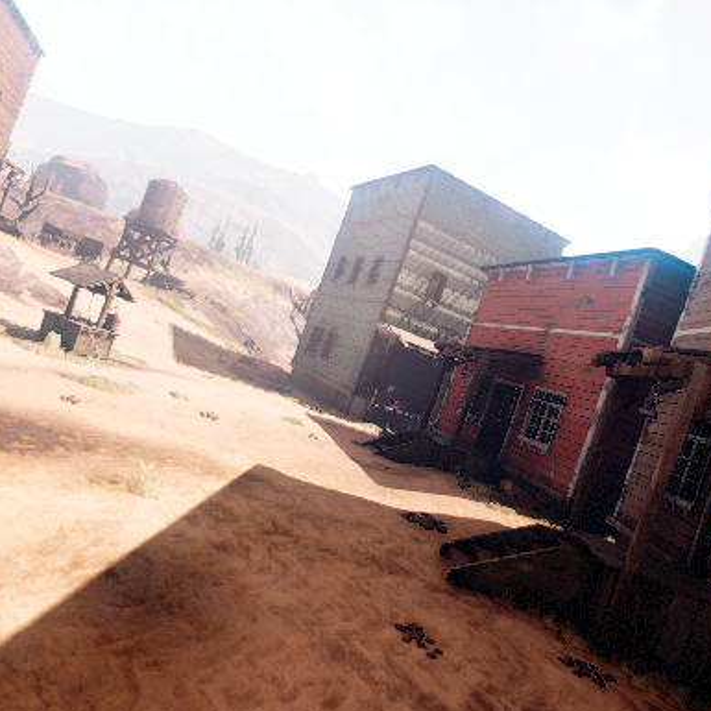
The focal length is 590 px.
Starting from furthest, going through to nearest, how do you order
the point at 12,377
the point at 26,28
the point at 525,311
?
the point at 26,28
the point at 525,311
the point at 12,377

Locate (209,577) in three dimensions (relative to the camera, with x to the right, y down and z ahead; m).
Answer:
(-1.34, 2.03, 5.50)

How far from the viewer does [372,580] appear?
6.83 m

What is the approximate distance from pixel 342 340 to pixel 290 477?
1712cm

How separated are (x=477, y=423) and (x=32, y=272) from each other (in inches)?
726

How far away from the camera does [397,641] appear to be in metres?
5.58

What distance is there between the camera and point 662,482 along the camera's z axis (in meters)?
7.15

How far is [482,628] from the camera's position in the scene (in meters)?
6.60

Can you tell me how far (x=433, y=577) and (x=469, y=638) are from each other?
145 centimetres

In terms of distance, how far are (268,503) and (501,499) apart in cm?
798

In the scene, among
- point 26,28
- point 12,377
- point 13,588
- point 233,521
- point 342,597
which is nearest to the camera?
point 13,588

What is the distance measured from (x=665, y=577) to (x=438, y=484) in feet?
20.4

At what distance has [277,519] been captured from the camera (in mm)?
7788

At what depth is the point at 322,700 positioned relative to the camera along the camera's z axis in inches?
166

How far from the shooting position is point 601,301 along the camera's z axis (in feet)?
49.7

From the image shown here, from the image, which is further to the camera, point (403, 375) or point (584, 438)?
point (403, 375)

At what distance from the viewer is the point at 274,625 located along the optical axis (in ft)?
16.4

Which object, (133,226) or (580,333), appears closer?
(580,333)

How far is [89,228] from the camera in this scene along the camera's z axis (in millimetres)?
49831

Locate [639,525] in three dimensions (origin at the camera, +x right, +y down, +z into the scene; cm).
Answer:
(342, 203, 718)

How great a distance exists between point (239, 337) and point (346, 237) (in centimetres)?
1279

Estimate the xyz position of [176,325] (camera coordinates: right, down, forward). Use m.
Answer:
(-9.16, -1.54, 30.14)

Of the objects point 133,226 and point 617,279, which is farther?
point 133,226
